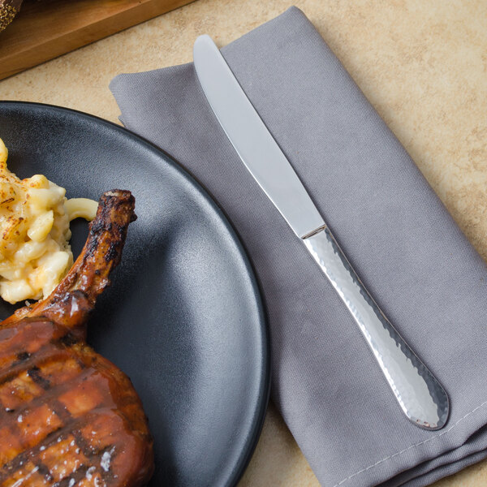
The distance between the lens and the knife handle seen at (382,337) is 44.6 centimetres.
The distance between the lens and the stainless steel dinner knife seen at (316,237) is 46.7 centimetres.
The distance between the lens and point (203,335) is 44.8 centimetres.
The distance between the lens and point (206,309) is 45.2 centimetres.
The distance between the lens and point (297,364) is 44.7 centimetres.
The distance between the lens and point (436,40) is 53.0 centimetres.
